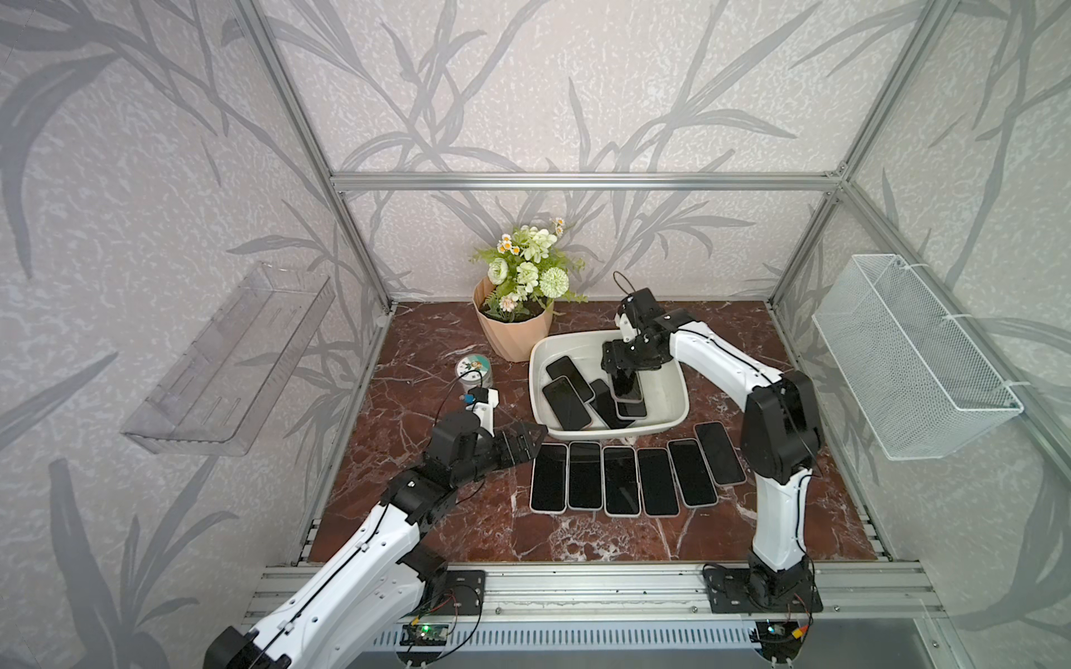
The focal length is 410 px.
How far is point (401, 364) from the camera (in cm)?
108.8
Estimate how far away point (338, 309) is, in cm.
103.6
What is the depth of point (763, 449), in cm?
53.6
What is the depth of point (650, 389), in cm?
103.2
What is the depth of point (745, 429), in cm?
55.8
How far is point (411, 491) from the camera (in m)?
0.562
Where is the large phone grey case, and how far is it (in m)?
(689, 466), 0.896 m
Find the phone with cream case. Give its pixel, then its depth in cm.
(621, 471), 88.6 cm
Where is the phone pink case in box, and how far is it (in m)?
(659, 499), 0.854 m
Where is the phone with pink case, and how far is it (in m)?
(550, 464), 0.901 m
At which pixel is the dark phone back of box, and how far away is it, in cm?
(564, 367), 107.3 cm
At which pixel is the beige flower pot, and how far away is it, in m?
(521, 340), 0.988 m
